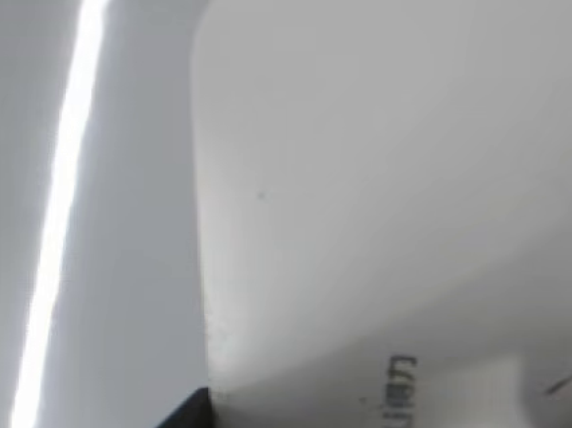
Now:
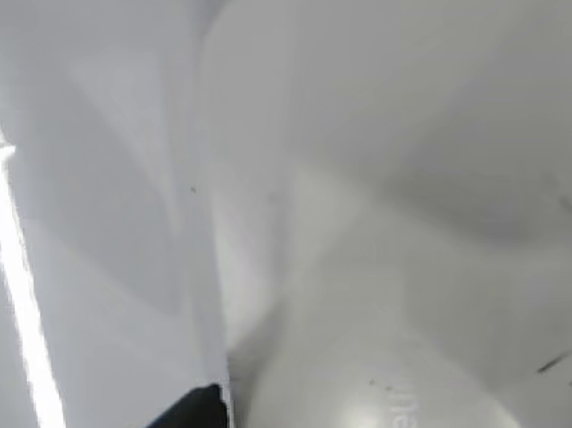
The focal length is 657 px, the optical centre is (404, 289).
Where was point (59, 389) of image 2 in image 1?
out of view
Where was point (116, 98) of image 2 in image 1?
out of view
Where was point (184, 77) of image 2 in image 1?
out of view
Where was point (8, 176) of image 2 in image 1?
out of view
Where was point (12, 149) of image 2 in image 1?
out of view
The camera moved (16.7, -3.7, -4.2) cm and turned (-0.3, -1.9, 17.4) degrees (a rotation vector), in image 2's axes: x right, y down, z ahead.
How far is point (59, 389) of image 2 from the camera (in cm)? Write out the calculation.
Same point in image 1: out of view, so can't triangulate
Depth by eye ≈ 15.5 cm
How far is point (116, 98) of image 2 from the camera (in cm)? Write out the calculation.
Same point in image 1: out of view, so can't triangulate
Depth by eye ≈ 12.7 cm
